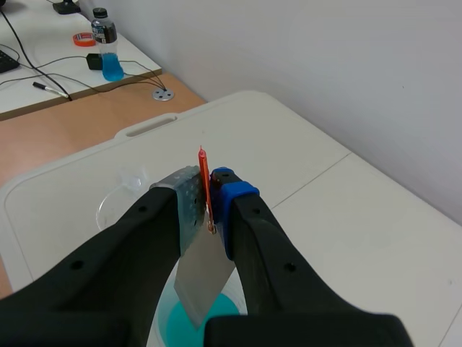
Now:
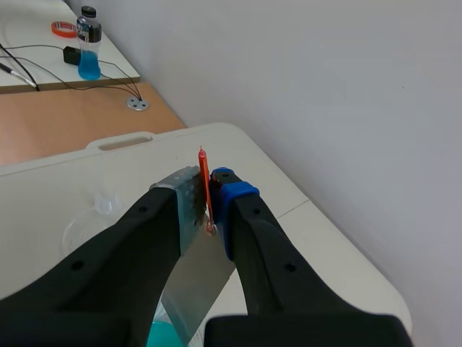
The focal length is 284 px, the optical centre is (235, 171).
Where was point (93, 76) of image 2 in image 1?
[117, 77]
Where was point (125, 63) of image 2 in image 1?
[146, 58]
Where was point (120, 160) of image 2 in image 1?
[149, 143]
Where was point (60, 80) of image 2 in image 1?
[88, 87]
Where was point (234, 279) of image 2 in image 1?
hidden
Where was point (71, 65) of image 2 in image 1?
[96, 71]
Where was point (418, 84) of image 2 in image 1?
out of view
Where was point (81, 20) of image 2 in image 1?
[95, 23]
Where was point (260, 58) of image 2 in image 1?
[274, 13]
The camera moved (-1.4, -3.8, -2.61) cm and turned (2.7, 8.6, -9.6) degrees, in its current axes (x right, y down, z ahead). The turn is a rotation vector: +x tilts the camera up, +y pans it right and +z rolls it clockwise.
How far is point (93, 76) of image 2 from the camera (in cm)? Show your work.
Same point in image 1: (117, 77)
Lens distortion: small
With the camera's turn undone = (117, 77) rotated by (-2.7, -8.6, 9.6) degrees = (84, 62)
Shift in y = 62 - 76 = -14 px
Pixels from centre = 62 - 171 = -109 px
Depth = (focal length * move down - pixels from centre * move ahead) / shift = (284 * (-3.8) - (-109) * (-2.61)) / (-14) = (-1079.2 - 284.49) / (-14) = -1363.69 / (-14) = 97.4 cm
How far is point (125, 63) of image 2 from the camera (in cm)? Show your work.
Same point in image 1: (146, 58)
Lens distortion: small
With the camera's turn undone = (146, 58) rotated by (-2.7, -8.6, 9.6) degrees = (119, 50)
Shift in y = 50 - 63 = -13 px
Pixels from centre = 50 - 171 = -121 px
Depth = (focal length * move down - pixels from centre * move ahead) / shift = (284 * (-3.8) - (-121) * (-2.61)) / (-13) = (-1079.2 - 315.81) / (-13) = -1395.01 / (-13) = 107.3 cm
